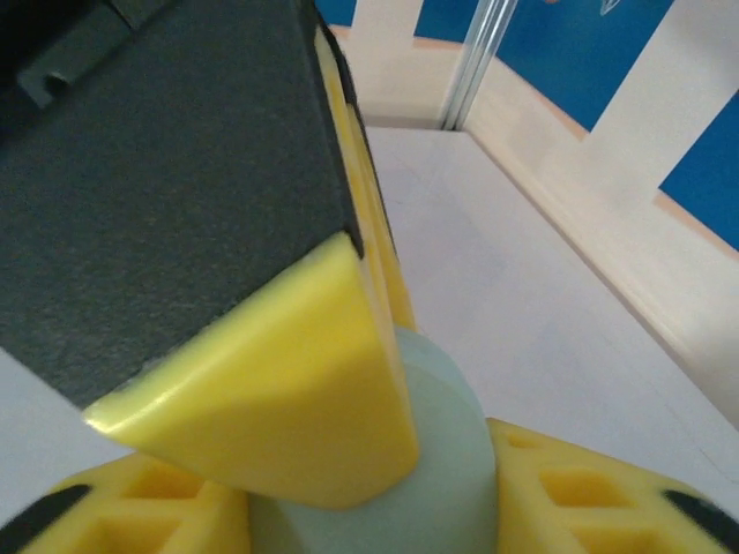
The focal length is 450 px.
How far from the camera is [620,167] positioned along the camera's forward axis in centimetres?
57.6

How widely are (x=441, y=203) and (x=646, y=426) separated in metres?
0.357

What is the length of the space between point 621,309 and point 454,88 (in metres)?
0.487

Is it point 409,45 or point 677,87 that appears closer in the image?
point 677,87

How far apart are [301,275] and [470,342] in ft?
1.425

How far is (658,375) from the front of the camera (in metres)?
0.489

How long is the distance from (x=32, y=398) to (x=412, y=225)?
16.58 inches

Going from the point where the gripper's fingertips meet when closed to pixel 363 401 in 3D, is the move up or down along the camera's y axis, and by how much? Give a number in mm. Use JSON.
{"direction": "up", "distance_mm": 19}

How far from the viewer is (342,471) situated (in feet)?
0.207

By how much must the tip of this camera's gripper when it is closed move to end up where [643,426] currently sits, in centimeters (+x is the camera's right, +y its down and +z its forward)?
(26.8, 11.3, 34.1)

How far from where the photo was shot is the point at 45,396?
12.59 inches

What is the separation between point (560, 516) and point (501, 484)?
0.69 inches

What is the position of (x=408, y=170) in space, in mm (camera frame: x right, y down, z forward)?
(63, -157, 676)

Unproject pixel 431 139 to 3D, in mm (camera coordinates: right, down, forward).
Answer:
(111, -232, 770)

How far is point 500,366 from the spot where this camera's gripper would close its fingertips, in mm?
380

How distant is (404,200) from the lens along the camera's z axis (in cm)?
61.4

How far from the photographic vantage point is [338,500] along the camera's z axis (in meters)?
0.069

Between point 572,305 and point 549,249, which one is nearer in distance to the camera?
point 572,305

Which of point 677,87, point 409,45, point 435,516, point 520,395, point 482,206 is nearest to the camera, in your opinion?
point 435,516

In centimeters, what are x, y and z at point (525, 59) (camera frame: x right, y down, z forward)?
(25.0, -33.8, 70.3)

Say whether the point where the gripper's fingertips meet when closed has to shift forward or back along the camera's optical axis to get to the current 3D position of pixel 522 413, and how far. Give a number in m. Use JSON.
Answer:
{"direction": "forward", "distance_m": 0.318}

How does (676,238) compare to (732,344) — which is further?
(676,238)

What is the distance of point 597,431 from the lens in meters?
0.418

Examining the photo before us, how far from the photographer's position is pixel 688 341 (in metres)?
0.515

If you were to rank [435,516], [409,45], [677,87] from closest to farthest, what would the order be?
[435,516] → [677,87] → [409,45]

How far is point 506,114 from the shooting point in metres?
0.749

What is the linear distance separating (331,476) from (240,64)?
0.053 meters
